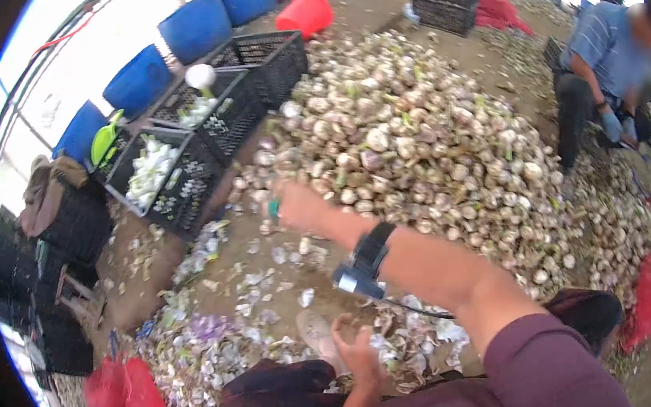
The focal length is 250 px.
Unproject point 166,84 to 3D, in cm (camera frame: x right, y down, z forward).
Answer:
(-120.5, -85.0, 138.2)

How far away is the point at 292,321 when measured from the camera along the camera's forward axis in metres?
0.686

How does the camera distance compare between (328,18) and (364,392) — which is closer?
(364,392)

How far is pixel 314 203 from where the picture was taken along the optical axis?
314mm

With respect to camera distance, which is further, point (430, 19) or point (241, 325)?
point (430, 19)

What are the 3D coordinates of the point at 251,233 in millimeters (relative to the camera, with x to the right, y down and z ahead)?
(-274, 110, 884)

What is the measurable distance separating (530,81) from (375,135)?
4.254ft

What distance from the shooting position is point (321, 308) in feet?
2.321

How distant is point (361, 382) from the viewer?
0.297m

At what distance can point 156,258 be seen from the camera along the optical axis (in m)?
0.750

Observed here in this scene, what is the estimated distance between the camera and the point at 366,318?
673 mm

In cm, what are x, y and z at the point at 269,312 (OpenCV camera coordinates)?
(-18.2, 33.9, 71.1)

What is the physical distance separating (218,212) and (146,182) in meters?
0.318

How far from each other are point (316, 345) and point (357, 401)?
355 millimetres

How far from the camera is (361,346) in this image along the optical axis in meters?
0.333

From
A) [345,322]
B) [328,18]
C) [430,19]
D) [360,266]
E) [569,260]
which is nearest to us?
[360,266]

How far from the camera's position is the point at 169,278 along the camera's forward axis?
79.4 cm

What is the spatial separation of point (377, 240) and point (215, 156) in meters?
0.707

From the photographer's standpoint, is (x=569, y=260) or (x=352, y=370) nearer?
(x=352, y=370)

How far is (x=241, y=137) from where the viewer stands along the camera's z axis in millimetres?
872

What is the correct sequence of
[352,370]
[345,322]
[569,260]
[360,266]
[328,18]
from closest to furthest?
[360,266]
[352,370]
[345,322]
[569,260]
[328,18]

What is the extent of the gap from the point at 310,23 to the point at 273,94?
50.5cm

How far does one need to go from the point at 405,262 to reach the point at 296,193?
168mm
